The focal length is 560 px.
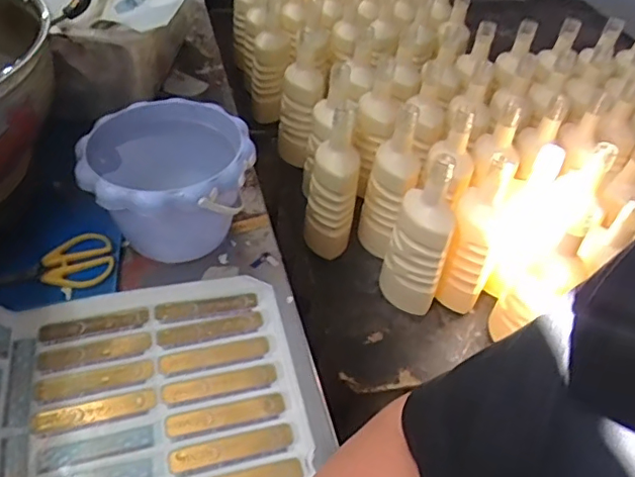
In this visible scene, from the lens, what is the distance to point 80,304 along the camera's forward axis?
521 millimetres

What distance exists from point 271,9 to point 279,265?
2.363 feet

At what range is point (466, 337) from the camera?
32.94 inches

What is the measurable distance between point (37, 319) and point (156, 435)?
6.48 inches

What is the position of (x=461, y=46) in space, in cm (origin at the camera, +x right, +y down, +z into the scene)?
(32.9, -43.8, 128.5)

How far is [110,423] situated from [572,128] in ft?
2.632

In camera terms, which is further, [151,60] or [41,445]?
[151,60]

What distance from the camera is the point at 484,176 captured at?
86.1cm

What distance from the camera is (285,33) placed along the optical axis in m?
1.220

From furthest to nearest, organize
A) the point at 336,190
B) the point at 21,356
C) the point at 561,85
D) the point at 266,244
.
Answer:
the point at 561,85, the point at 336,190, the point at 266,244, the point at 21,356

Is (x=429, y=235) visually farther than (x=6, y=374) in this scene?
Yes

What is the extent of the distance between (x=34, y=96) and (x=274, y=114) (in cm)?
75.8

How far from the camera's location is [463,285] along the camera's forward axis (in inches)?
32.34

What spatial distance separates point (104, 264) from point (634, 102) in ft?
2.934

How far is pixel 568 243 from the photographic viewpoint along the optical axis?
67.8cm

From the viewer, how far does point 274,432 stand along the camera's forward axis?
443 mm

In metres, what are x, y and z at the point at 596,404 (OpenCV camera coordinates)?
(0.109, 0.065, 0.221)

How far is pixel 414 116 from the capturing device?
0.787 m

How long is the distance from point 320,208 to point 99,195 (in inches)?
17.22

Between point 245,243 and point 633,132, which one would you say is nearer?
point 245,243

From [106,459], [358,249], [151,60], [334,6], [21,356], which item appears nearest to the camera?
[106,459]

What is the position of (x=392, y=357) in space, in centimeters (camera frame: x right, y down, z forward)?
(10.7, 16.9, 80.0)

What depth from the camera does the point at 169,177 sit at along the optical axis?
2.081 ft
